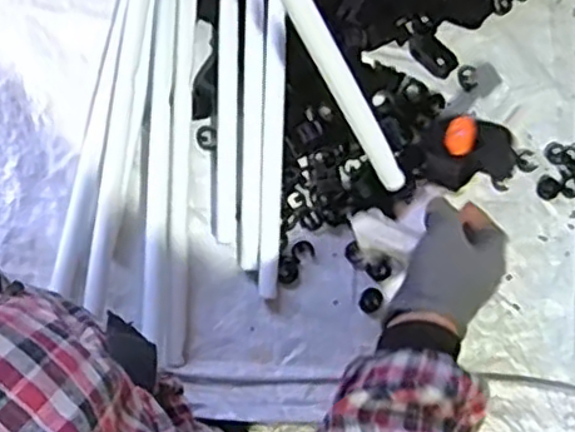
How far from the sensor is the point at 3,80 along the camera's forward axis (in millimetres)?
623

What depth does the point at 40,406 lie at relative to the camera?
22.4 centimetres

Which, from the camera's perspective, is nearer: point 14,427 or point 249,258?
point 14,427

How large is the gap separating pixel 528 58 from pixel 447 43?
0.082 m

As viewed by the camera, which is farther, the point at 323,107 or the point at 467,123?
the point at 323,107

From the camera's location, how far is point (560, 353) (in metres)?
0.675

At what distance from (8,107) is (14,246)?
11.7 centimetres

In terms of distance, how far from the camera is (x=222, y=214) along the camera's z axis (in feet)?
2.093

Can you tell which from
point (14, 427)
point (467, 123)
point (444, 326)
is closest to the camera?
point (14, 427)

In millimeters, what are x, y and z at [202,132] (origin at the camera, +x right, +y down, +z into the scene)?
(-73, -72, 653)

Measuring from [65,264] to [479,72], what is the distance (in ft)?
1.355

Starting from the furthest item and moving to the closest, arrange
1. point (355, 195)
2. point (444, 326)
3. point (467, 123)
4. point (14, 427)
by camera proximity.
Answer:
point (355, 195)
point (467, 123)
point (444, 326)
point (14, 427)

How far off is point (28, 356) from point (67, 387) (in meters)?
0.016

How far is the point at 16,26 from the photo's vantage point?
632 millimetres

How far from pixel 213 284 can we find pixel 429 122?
0.241 m

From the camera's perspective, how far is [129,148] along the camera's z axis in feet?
2.070

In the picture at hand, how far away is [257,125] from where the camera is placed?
0.646 m

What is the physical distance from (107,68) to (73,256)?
16.4cm

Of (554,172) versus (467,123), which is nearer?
(467,123)

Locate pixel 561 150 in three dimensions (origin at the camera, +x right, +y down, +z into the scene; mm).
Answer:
(253, -60, 716)

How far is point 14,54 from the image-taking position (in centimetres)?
62.8

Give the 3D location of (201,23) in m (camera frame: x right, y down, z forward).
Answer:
(-0.076, -0.170, 0.667)

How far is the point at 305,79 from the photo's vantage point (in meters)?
0.659
